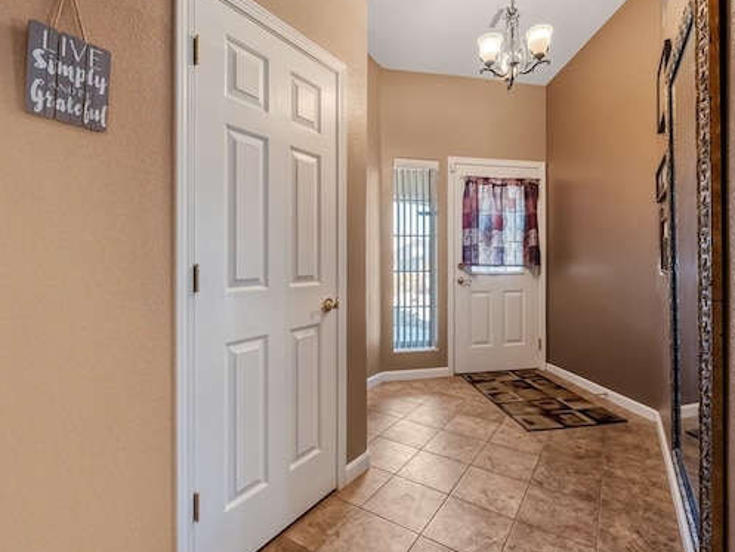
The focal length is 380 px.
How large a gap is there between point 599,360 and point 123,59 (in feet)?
11.7

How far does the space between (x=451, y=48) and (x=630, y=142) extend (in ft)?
5.46

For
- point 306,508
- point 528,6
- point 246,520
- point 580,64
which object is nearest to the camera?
point 246,520

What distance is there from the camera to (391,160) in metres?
3.66

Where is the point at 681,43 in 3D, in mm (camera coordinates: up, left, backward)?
(911, -1229, -1454)

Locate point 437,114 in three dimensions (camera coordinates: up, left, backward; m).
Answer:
(1.61, -0.70, -3.76)

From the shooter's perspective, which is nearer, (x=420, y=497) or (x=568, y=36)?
(x=420, y=497)

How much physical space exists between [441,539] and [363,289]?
116 centimetres

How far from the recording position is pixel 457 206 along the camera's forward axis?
3.79 meters

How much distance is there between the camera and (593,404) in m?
2.93

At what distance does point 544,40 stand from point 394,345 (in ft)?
8.83

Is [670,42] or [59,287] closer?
[59,287]

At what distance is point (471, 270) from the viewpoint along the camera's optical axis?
12.6ft

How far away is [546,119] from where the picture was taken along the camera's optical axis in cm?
391

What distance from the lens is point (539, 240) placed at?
12.9 feet

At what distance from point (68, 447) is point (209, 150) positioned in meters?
0.95

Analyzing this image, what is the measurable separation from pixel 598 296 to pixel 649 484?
63.5 inches

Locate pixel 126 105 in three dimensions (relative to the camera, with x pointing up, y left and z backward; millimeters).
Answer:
(492, 693, -1115)

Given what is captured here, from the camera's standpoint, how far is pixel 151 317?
1.17 m

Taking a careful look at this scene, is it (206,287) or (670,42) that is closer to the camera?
(206,287)

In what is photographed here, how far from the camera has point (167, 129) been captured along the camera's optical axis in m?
1.20

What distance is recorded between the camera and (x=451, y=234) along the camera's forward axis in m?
3.79

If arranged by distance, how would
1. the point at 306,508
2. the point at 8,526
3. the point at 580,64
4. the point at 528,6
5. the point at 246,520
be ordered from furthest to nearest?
the point at 580,64
the point at 528,6
the point at 306,508
the point at 246,520
the point at 8,526
